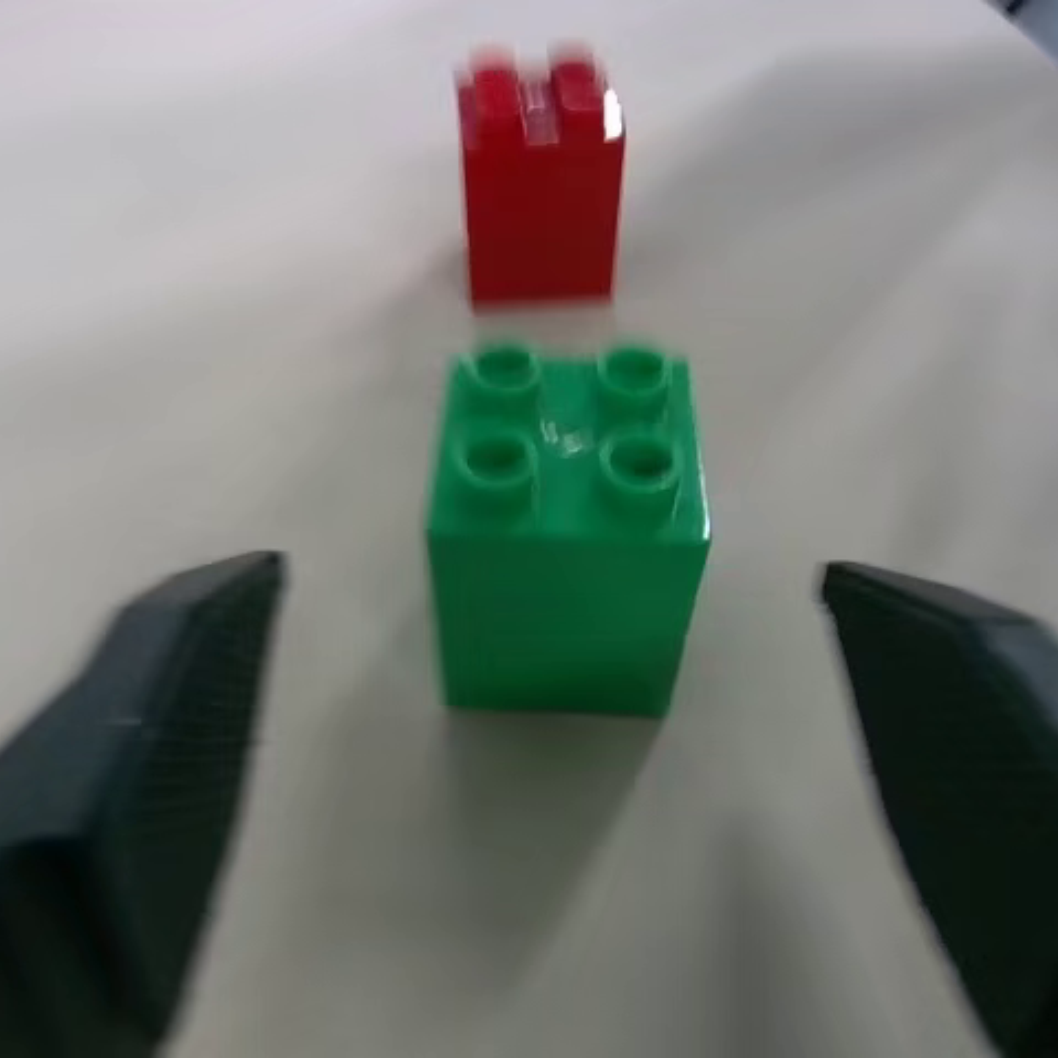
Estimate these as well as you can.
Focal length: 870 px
Q: So how long's the red cube at pixel (545, 181)?
A. 2.7 centimetres
B. 4.7 centimetres
A: B. 4.7 centimetres
Q: Find the true width of the red cube at pixel (545, 181).
A. 3.1 centimetres
B. 6.3 centimetres
A: A. 3.1 centimetres
Q: Could you tell me how far apart the green cube at pixel (569, 541) and the red cube at pixel (545, 181) really are?
A. 3.5 centimetres
B. 7.2 centimetres
C. 5.0 centimetres
D. 10.3 centimetres
A: D. 10.3 centimetres
